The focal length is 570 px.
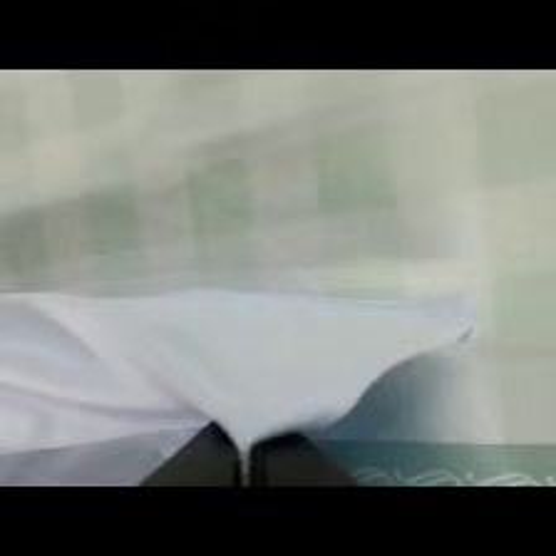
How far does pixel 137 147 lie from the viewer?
0.344m

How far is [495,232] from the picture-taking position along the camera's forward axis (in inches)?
10.02

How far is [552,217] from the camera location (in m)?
0.244

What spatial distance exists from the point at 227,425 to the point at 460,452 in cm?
15.0

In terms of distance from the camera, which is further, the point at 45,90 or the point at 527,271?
the point at 45,90

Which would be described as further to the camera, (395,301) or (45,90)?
(45,90)

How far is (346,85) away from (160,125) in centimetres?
11.3

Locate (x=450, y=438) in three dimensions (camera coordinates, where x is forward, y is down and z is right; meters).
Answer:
(0.273, 0.062, 0.100)

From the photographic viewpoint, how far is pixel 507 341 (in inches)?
10.10

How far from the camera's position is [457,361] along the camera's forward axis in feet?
0.880

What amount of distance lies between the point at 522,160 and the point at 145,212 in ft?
0.676

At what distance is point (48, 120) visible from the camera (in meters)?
0.374

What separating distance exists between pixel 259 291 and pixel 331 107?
102mm

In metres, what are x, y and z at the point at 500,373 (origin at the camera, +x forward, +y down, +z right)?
(0.259, 0.029, 0.118)

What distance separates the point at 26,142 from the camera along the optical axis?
0.386m

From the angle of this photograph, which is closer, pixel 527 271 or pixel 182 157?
pixel 527 271

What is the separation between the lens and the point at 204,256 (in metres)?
0.330

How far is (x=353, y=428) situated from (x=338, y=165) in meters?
0.135

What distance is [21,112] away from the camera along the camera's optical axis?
1.258ft

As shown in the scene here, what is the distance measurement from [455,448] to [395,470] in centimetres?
3.2

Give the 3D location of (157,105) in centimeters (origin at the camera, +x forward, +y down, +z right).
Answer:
(33.3, -12.0, -4.9)
